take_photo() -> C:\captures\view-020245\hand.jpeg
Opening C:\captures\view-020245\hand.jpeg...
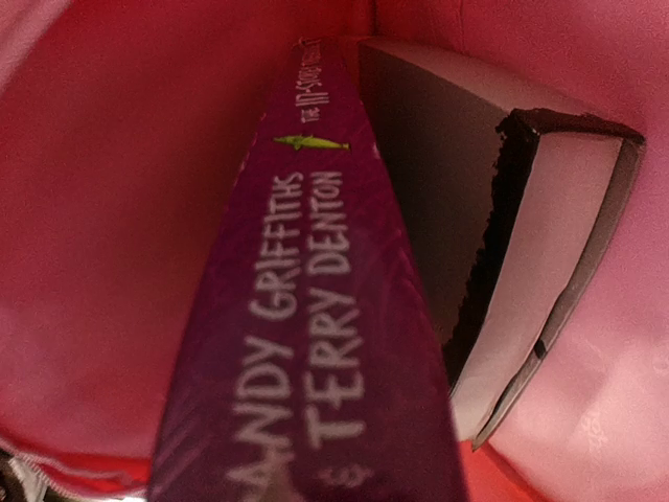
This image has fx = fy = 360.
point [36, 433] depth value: 4.5 inches
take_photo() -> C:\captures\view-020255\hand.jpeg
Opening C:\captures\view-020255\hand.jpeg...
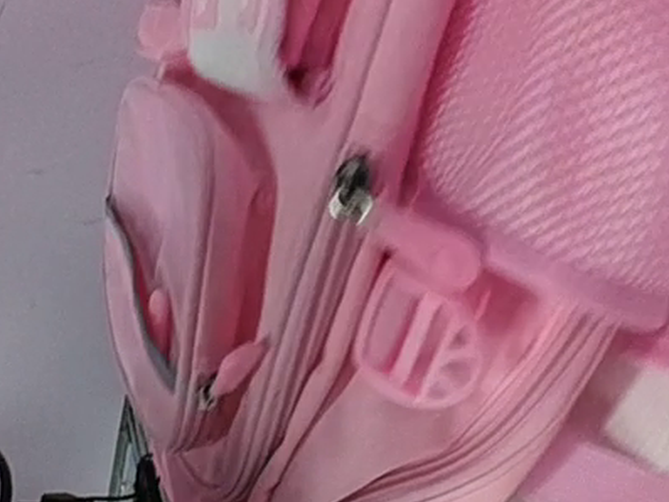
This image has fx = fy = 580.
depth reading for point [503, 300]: 6.1 inches
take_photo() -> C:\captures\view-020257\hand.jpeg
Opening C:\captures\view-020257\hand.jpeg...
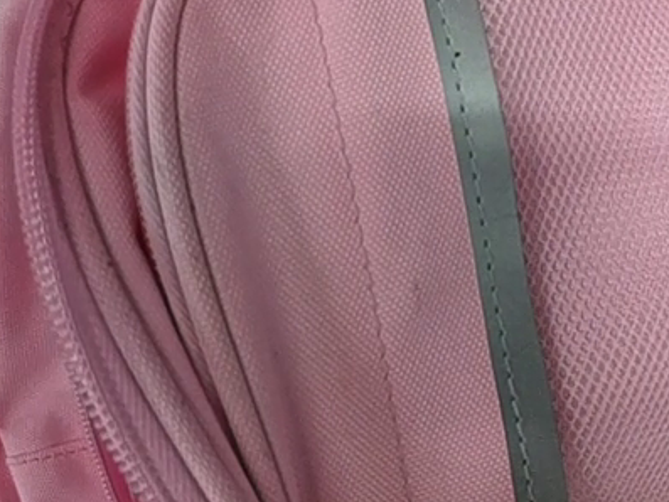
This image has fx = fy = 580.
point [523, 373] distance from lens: 4.3 inches
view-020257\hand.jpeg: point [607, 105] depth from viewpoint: 4.4 inches
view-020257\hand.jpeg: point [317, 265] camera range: 4.3 inches
